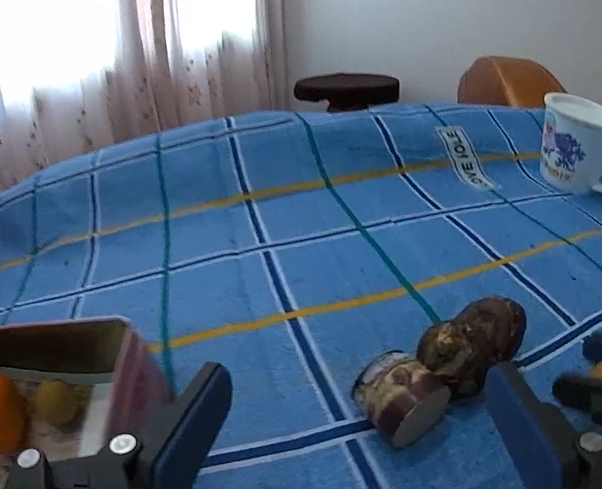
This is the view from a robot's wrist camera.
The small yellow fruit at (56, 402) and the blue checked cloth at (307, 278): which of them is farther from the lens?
blue checked cloth
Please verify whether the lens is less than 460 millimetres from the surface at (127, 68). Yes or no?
no
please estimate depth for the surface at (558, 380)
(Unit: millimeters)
119
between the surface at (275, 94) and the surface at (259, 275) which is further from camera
surface at (275, 94)
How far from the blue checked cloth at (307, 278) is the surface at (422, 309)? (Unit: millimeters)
78
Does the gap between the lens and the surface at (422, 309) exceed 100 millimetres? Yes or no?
yes
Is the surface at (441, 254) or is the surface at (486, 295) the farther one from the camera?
surface at (441, 254)
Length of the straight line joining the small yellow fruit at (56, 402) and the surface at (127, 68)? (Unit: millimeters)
1311
